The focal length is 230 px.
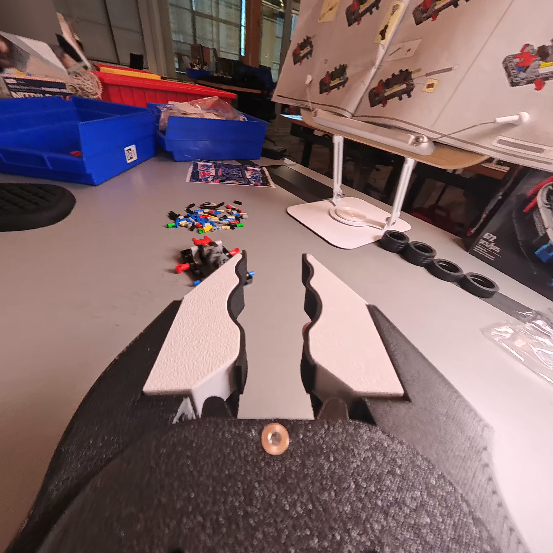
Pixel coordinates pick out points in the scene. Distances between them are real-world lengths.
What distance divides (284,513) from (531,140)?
36.3 centimetres

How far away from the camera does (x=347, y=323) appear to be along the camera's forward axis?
8.4cm

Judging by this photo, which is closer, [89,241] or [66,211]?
[89,241]

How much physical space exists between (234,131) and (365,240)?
486mm

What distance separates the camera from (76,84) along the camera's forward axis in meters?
0.59

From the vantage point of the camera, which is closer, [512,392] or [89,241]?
[512,392]

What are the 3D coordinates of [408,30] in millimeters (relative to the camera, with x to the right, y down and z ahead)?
(171, -318, 301)

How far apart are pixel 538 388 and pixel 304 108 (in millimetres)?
519

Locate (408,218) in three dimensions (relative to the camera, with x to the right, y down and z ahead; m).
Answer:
(0.297, -0.132, 0.524)

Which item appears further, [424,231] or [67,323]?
[424,231]

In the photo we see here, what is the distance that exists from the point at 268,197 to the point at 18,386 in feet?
1.50

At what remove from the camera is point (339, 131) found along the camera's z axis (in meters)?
0.39

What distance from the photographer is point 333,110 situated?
0.37 metres

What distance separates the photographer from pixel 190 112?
0.66 meters

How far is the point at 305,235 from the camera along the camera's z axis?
1.314 ft

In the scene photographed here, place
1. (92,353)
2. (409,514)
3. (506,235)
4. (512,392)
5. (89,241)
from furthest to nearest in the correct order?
(506,235), (89,241), (512,392), (92,353), (409,514)

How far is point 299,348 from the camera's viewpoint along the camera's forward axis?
0.737 ft

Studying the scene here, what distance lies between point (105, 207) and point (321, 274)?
0.42 m

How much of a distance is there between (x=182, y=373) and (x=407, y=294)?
31.7cm

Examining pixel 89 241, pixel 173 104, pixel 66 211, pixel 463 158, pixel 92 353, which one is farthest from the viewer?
pixel 173 104

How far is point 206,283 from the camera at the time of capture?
104 mm

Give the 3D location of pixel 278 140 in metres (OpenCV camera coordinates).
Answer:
(0.037, -2.604, 4.454)

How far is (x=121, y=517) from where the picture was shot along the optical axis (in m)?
0.04
